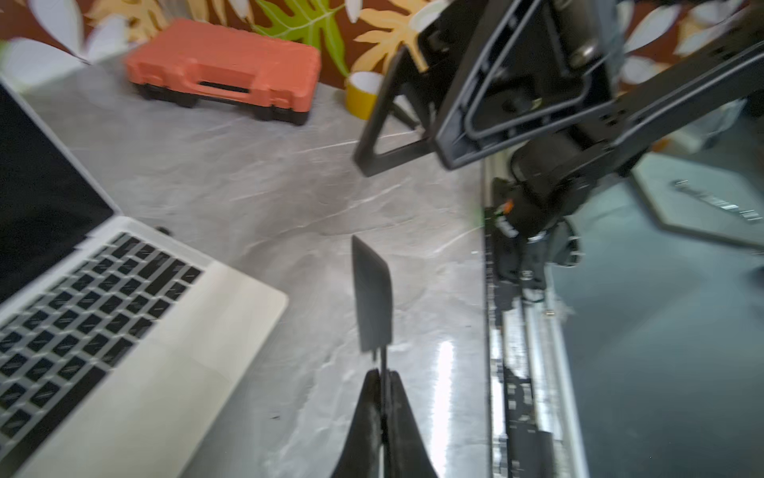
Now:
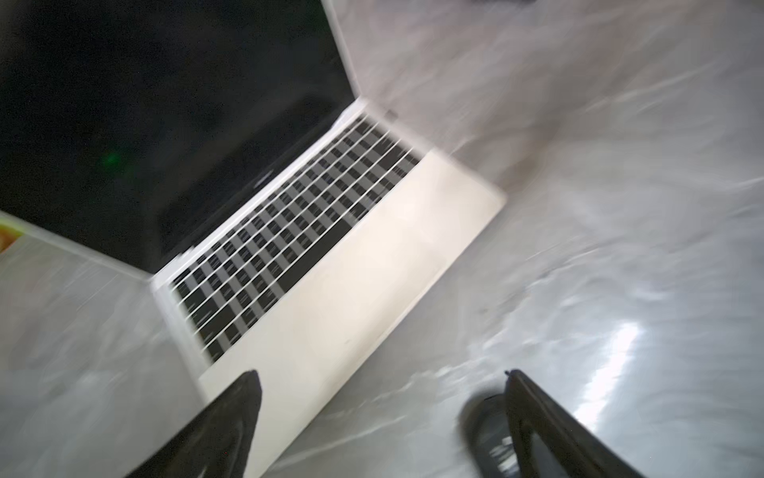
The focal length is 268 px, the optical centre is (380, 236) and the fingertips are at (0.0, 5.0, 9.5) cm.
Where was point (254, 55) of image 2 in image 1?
out of view
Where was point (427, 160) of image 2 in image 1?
[207, 276]
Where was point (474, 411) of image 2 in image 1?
out of view
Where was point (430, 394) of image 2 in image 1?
out of view
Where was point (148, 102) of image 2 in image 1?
out of view
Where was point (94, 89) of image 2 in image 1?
out of view
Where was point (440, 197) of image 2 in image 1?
[224, 310]
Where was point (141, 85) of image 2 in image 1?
out of view
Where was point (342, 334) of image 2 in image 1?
out of view
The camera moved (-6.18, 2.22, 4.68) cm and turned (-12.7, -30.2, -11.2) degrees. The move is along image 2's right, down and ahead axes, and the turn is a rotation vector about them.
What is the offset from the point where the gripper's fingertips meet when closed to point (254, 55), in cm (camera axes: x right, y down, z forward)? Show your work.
Same point in image 1: out of view, so can't triangulate
Depth ≈ 23.1 cm
Right of the camera ≈ -10.9 cm
Down from the camera ≈ -14.7 cm
From the fingertips = (right, down, depth) - fingertips = (-10.9, -14.7, 23.1) - (0.0, 5.0, 9.5) = (-10.9, -19.7, 13.6) cm
Would closing now pinch that exact spot? no
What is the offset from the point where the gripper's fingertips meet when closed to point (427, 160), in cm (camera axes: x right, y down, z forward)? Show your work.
Same point in image 1: (207, 276)
Lens distortion: small
Corrected for the turn = (207, 276) rotated by (12.7, 30.2, 11.2) degrees = (369, 197)
Shift in x = 369 - 427 = -58 px
Pixels from centre = 369 - 380 = -11 px
Depth = (focal length × move right - pixels from centre × move ahead) / shift = (268 × (-6.18) - (-11) × 4.68) / (-58) = (-1656.24 - (-51.48)) / (-58) = -1604.76 / (-58) = 27.7 cm
Right of the camera ≈ 4.9 cm
Down from the camera ≈ -7.4 cm
From the fingertips = (right, down, depth) - fingertips = (4.9, -7.4, 27.7) - (0.0, 5.0, 9.5) = (4.9, -12.4, 18.2) cm
Would closing now pinch that exact spot? no
